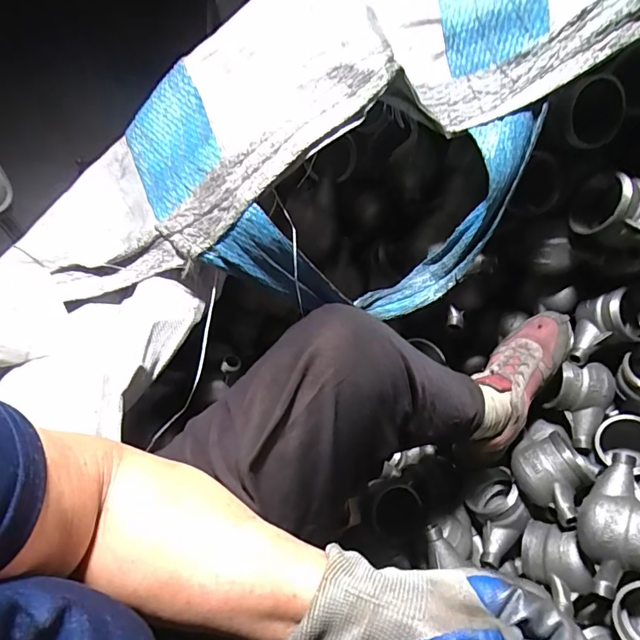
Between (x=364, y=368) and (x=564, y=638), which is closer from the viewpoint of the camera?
(x=564, y=638)

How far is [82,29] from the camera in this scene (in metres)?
0.56

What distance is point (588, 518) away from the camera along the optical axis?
1.629ft

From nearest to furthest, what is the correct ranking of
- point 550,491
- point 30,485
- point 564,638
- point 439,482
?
1. point 30,485
2. point 564,638
3. point 550,491
4. point 439,482

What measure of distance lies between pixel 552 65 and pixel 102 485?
512mm

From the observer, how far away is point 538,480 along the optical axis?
1.877 ft

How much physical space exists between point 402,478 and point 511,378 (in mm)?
219

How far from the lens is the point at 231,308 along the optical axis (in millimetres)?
610

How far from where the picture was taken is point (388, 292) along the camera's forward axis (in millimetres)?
556

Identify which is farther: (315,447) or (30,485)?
(315,447)

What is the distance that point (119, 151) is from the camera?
0.52 m

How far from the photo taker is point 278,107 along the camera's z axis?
2.060 feet

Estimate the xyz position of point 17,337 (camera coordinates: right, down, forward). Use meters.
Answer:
(-0.289, 0.018, 0.446)

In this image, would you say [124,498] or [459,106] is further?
[459,106]

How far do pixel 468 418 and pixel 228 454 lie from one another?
0.30m

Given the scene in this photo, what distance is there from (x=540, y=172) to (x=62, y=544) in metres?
0.62

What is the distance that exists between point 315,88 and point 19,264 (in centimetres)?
34.0

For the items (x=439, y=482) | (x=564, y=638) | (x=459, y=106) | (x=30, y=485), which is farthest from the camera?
(x=439, y=482)

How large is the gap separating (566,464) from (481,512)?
5.22 inches

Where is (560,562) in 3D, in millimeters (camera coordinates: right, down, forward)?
(295, 297, 539)

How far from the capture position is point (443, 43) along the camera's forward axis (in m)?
0.47

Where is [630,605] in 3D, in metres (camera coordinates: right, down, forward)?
(0.374, 0.344, 0.524)

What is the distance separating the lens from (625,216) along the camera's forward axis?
52.0 cm
